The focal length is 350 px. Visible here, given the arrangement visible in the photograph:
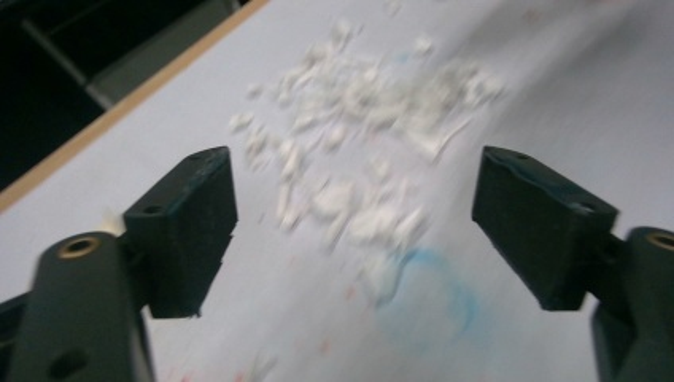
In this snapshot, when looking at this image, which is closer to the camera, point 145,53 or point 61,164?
point 61,164

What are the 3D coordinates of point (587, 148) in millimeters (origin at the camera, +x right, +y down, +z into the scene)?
(138, -24, 189)

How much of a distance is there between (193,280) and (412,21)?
0.325 metres

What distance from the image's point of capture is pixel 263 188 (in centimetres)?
24.9

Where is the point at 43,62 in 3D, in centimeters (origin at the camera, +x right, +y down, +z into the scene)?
(-110.3, -48.2, 128.7)

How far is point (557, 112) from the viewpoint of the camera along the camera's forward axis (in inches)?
8.29

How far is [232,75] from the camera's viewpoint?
0.372 meters

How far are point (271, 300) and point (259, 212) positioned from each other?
0.214 feet

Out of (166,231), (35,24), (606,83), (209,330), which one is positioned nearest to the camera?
(166,231)

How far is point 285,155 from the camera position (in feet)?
0.865

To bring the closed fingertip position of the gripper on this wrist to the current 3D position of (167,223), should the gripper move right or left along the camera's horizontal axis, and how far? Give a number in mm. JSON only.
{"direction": "left", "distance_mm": 40}

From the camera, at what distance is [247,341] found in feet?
0.595

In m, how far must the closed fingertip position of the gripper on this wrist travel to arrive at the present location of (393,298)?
0.089

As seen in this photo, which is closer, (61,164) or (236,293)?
(236,293)

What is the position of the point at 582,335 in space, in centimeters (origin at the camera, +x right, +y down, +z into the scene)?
(10.0, 5.8, 13.9)

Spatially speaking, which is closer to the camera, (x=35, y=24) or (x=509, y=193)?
(x=509, y=193)

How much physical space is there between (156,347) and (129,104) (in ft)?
1.202

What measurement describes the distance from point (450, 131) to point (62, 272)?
214mm

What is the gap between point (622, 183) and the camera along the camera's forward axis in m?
0.172

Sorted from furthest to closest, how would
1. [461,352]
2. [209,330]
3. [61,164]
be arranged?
[61,164]
[209,330]
[461,352]

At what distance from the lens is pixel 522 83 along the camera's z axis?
235 millimetres

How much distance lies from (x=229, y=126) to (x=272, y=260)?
156mm

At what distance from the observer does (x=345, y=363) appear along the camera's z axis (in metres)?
0.160

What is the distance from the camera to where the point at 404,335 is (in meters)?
0.160

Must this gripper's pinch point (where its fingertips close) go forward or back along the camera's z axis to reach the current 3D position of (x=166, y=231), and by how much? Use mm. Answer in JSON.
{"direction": "back", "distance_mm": 36}

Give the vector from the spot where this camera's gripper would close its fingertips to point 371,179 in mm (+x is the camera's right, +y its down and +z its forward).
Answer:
(17, -3, 115)

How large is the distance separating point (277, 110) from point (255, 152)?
0.049 metres
